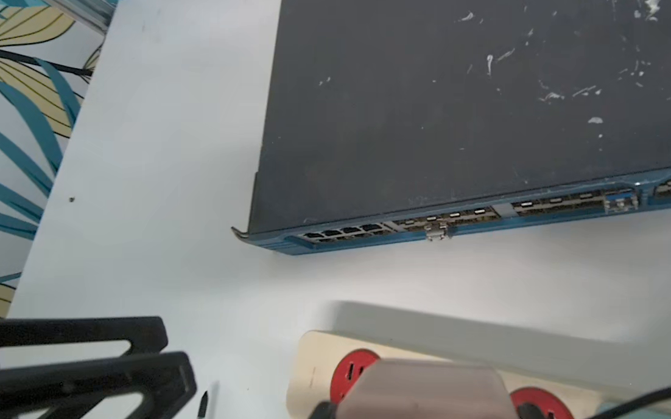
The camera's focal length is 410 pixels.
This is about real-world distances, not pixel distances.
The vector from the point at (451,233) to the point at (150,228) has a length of 304 mm.
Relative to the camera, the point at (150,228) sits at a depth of 430 mm.
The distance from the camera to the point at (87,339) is 218 mm.
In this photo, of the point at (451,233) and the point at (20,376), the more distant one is the point at (451,233).
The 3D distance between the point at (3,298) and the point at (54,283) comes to 157 mm.
